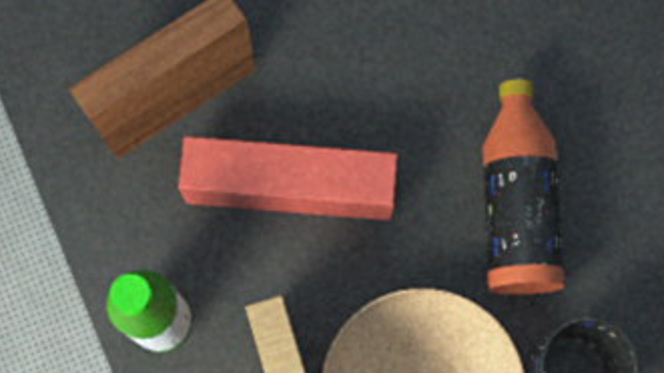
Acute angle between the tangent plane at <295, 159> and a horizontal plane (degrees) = 0
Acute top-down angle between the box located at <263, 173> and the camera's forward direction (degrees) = 86
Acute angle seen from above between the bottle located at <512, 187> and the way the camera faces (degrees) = 2
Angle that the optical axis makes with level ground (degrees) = 75
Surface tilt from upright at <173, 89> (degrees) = 0
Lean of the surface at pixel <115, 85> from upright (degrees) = 89
